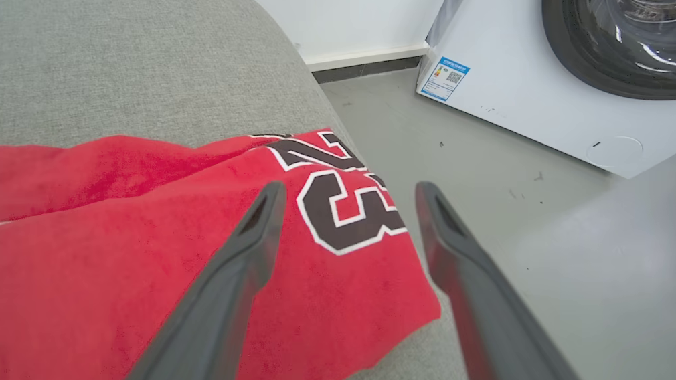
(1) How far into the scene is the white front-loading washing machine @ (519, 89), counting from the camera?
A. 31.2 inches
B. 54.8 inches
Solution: A
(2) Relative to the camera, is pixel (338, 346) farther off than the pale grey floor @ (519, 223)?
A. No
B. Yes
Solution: A
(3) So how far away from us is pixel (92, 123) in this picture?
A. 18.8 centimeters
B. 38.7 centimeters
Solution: A
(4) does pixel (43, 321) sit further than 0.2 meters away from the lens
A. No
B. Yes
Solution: A
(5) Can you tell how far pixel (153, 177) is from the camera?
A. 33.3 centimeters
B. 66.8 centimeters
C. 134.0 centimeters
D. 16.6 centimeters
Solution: D
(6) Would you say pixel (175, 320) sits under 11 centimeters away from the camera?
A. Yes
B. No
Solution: A
